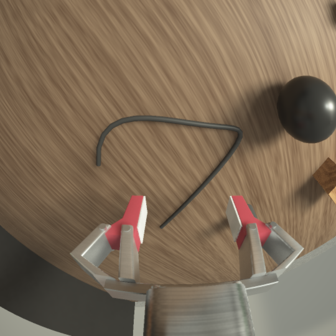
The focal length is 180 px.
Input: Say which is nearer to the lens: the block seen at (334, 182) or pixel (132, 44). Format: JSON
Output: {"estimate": "pixel (132, 44)"}
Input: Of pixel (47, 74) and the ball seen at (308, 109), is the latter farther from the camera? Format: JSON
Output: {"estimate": false}
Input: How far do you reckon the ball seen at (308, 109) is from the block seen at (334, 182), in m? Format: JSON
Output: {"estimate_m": 0.139}
